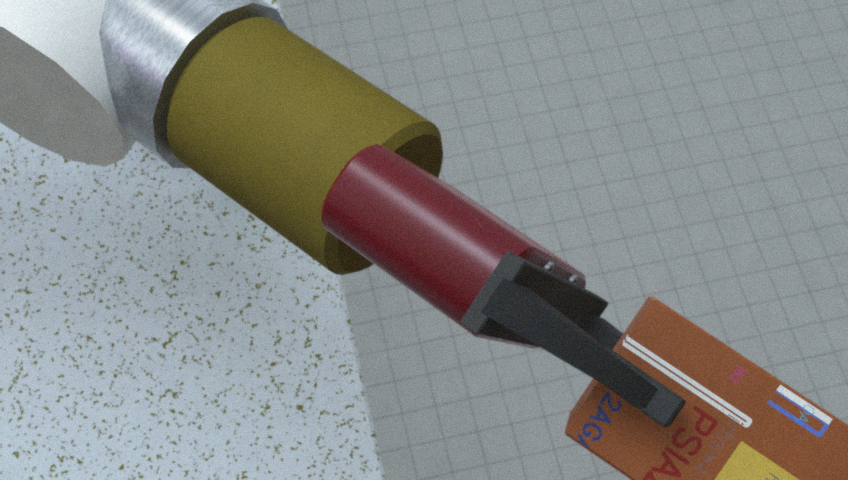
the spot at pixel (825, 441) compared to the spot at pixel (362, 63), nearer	The spot at pixel (825, 441)
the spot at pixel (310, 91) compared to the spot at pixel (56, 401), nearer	The spot at pixel (310, 91)
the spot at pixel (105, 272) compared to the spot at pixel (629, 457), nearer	The spot at pixel (629, 457)
